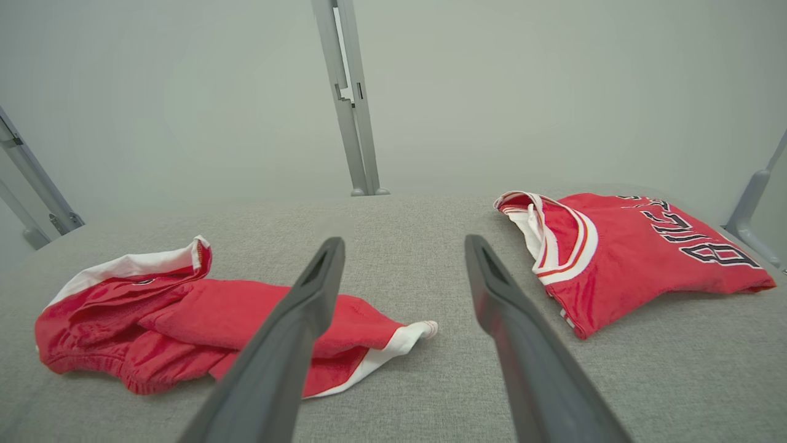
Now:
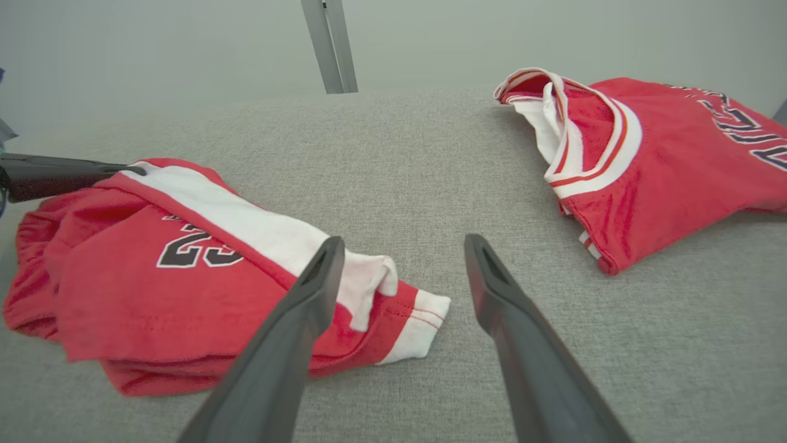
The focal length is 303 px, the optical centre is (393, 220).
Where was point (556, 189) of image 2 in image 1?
[541, 279]
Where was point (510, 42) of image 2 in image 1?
[504, 151]
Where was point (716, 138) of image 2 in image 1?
[652, 240]
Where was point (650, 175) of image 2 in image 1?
[604, 269]
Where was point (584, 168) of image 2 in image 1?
[559, 263]
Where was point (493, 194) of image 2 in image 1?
hidden
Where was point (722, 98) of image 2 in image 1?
[663, 206]
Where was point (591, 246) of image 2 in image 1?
[568, 319]
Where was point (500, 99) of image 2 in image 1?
[498, 209]
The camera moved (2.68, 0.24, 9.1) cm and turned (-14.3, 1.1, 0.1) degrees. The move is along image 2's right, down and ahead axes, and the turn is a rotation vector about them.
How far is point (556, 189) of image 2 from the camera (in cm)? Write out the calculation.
Same point in image 1: (541, 279)
Lens distortion: small
Without the rotation = (541, 279) rotated by (14.3, -1.1, -0.1) degrees = (531, 202)
Disparity in x = 531 - 556 = -25 px
Pixels from centre = 531 - 393 = 138 px
Depth = (focal length × move right - pixels from centre × move ahead) / disparity = (303 × 2.68 - 138 × 9.1) / (-25) = (812.04 - 1255.8) / (-25) = -443.76 / (-25) = 17.8 cm
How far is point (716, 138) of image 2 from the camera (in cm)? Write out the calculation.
Same point in image 1: (652, 240)
Lens distortion: too large to triangulate
Depth by eye ≈ 19.0 cm
